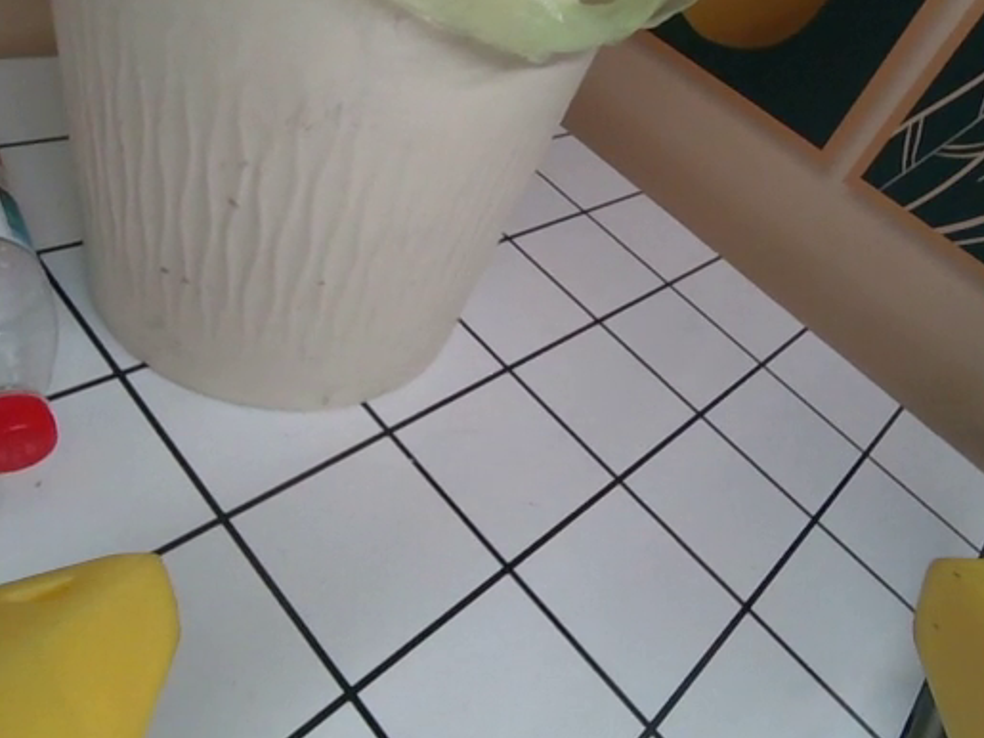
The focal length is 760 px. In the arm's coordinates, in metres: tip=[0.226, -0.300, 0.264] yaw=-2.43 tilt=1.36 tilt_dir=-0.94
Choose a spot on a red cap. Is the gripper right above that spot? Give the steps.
Red cap: at (10, 433)
Spot straight below the gripper: below the image
Gap right in the image ≈ -0.149 m
Gap up in the image ≈ 0.151 m
Image right, in the arm's axes = (cos(yaw), sin(yaw)) = (cos(-2.43), sin(-2.43)) = (-0.757, -0.653)
Image up, in the arm's axes = (-sin(yaw), cos(yaw)) = (0.653, -0.757)
Move = gap right × image right + gap up × image up = -0.149 × (-0.757, -0.653) + 0.151 × (0.653, -0.757) = (0.211, -0.017) m
Target = tip + move = (0.226, -0.300) + (0.211, -0.017) = (0.437, -0.317) m
Length of the move = √(0.211² + (-0.017)²) = 0.212 m
Lined up (within 0.02 m)? 0.212 ≥ 0.02, so no
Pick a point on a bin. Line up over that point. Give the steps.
Bin: at (306, 161)
Spot straight below the gripper: below the image
Gap right in the image ≈ -0.067 m
Gap up in the image ≈ 0.210 m
Image right, in the arm's axes = (cos(yaw), sin(yaw)) = (cos(-2.43), sin(-2.43)) = (-0.757, -0.653)
Image up, in the arm's axes = (-sin(yaw), cos(yaw)) = (0.653, -0.757)
Move = gap right × image right + gap up × image up = -0.067 × (-0.757, -0.653) + 0.210 × (0.653, -0.757) = (0.188, -0.115) m
Target = tip + move = (0.226, -0.300) + (0.188, -0.115) = (0.414, -0.415) m
Length of the move = √(0.188² + (-0.115)²) = 0.220 m
Already lined up (within 0.02 m)? 0.220 ≥ 0.02, so no
